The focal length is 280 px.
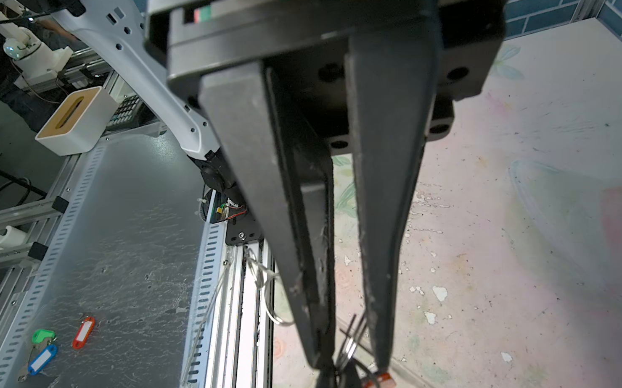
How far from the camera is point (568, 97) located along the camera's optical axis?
487 millimetres

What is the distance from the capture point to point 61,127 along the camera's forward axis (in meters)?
0.80

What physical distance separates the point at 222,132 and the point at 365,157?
37 mm

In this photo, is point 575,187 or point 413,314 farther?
point 575,187

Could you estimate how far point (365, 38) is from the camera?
0.205ft

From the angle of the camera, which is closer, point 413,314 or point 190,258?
point 413,314

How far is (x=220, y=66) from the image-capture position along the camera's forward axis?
2.82 inches

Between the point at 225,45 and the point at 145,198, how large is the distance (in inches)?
26.25

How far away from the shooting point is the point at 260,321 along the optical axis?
438mm

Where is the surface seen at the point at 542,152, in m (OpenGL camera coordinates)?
(0.385, 0.065, -0.445)

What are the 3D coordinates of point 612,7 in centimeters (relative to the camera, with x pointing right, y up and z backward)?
(61.9, 36.0, -55.5)

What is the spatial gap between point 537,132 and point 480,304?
1.026 feet

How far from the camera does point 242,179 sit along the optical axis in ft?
0.26

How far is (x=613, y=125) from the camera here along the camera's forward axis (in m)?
0.43

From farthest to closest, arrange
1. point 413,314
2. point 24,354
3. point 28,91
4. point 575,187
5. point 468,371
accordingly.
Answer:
point 28,91, point 24,354, point 575,187, point 413,314, point 468,371

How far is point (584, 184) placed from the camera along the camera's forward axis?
0.40 meters

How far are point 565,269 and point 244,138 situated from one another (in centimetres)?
46.2

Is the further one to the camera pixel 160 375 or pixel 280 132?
pixel 160 375

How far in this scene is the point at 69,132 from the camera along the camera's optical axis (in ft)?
2.53

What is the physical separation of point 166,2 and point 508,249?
1.500 feet

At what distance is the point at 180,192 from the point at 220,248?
18.0 centimetres

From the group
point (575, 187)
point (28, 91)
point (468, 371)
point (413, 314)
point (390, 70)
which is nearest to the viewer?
point (390, 70)

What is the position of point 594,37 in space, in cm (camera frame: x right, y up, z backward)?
(57.0, 29.6, -54.3)
